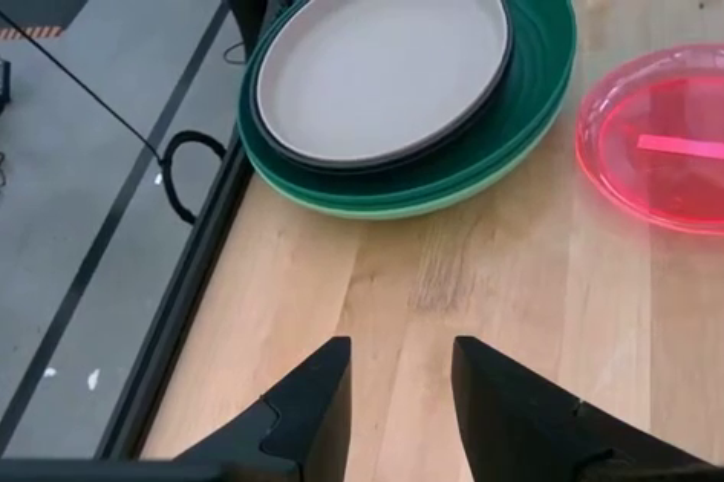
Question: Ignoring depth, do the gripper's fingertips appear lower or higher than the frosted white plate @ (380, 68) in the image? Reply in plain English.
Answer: The gripper's fingertips are lower in the image.

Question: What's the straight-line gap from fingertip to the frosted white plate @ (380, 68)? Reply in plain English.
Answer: About 32.3 cm from the frosted white plate @ (380, 68).

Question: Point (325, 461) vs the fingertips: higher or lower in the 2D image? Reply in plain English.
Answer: Point (325, 461) is lower in the 2D image.

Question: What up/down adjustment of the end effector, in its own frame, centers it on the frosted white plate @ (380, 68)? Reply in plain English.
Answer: In the tool frame, the vertical correction needed to align with the frosted white plate @ (380, 68) is 7.9 cm up.

